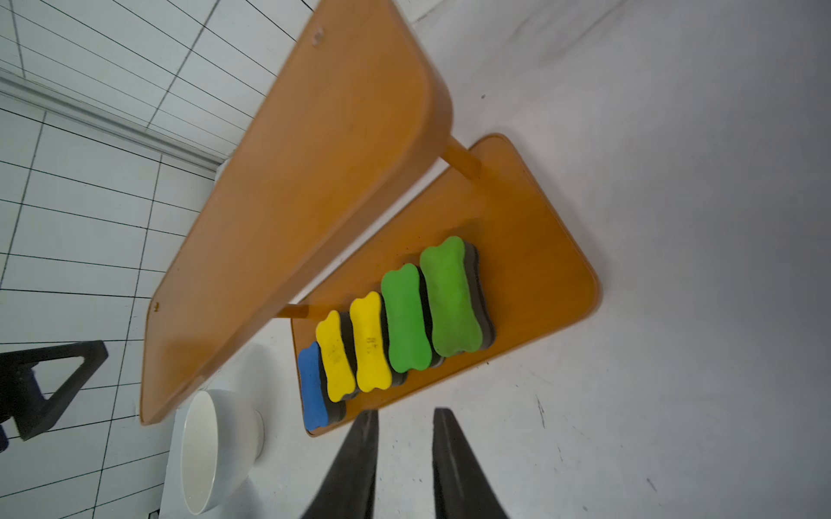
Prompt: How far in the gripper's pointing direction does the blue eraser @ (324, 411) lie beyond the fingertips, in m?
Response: 0.112 metres

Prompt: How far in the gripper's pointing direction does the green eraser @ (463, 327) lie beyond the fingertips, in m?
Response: 0.083 metres

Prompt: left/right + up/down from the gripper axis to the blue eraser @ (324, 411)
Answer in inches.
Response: left 2.9 inches, down 5.5 inches

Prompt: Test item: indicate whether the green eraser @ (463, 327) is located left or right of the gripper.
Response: right

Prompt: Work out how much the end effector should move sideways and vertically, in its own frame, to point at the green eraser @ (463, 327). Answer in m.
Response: right 0.035 metres, down 0.029 metres

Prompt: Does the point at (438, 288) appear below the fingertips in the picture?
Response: no

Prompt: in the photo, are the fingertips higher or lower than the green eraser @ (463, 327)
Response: lower

